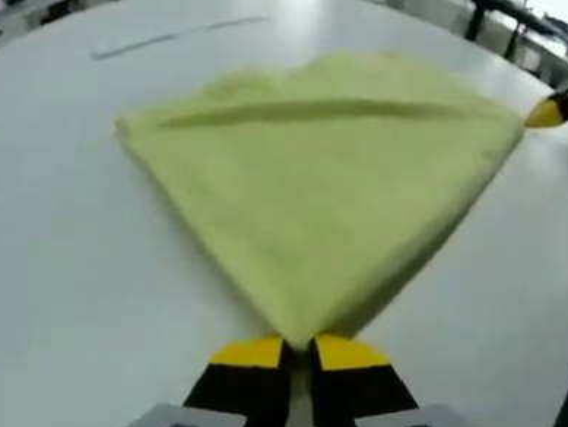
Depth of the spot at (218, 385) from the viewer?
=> Somewhere near 3.1 inches.
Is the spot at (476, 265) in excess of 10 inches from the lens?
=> Nope
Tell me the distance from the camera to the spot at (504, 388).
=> 4.1 inches or so.
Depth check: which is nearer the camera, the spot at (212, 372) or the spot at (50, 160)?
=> The spot at (212, 372).
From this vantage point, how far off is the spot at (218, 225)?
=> The camera is 6.1 inches from the spot at (218, 225).
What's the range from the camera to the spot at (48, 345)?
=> Somewhere near 4.3 inches.
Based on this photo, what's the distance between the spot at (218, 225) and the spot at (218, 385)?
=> I get 3.5 inches.
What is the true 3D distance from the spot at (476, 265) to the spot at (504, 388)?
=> approx 3.0 inches
